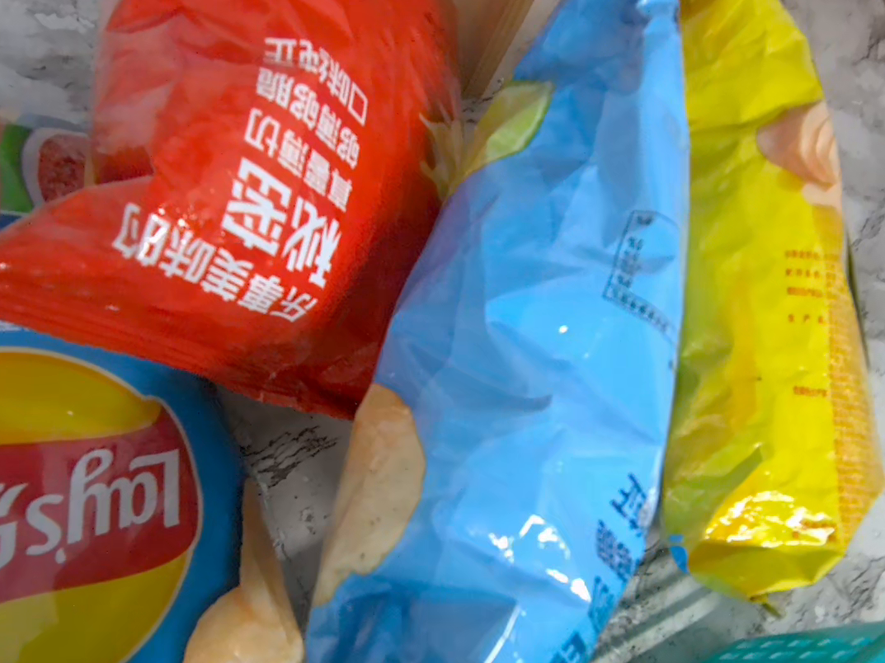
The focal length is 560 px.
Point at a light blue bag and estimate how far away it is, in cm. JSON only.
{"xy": [532, 340], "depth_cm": 10.1}
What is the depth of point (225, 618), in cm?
15.6
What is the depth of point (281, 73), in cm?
13.2
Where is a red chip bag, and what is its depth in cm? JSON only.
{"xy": [229, 258], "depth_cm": 12.8}
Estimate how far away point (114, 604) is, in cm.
13.7
